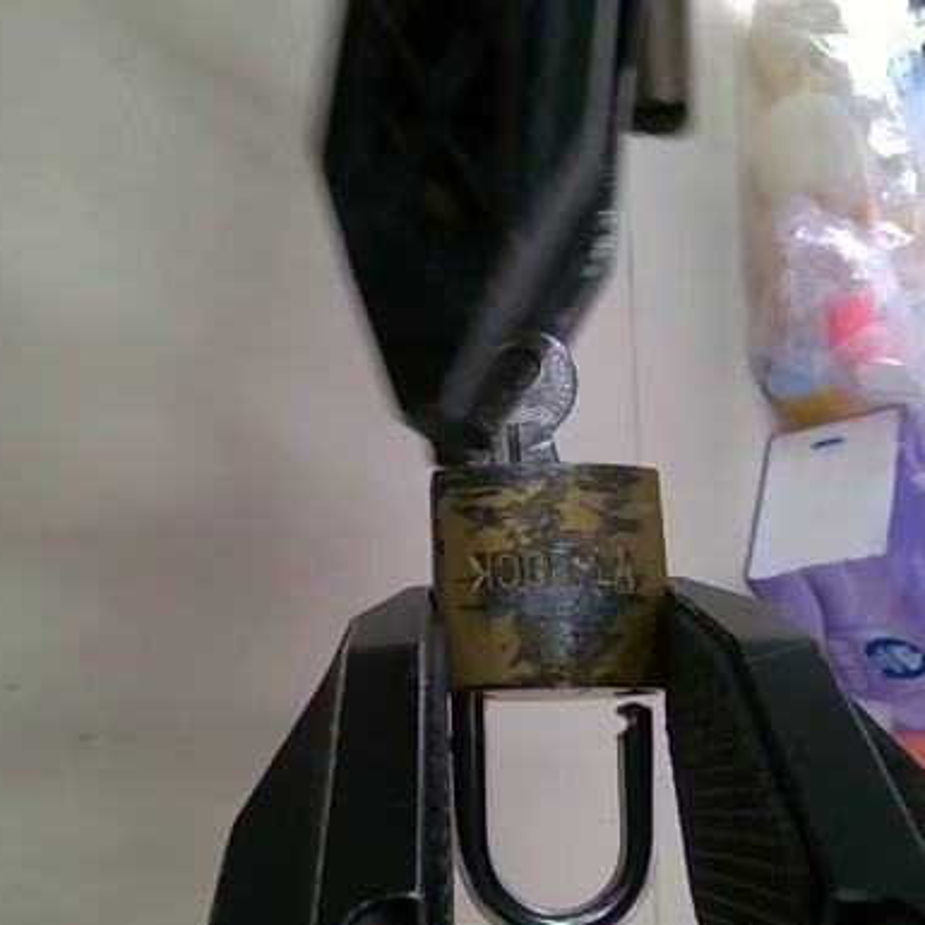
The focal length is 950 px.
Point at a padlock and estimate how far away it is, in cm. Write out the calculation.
Position in the image: (551, 551)
Edge pixels: (436, 579), (664, 574)
Apparent size = sqrt((664 - 436)^2 + (579 - 574)^2) = 228 px
Actual size: about 2.3 cm
Distance from the camera = focal length * actual size / apparent size = 950 * 2.3 / 228 = 9.6 cm
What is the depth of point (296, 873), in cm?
6.1
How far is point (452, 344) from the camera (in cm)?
9.3
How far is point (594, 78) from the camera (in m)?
0.085
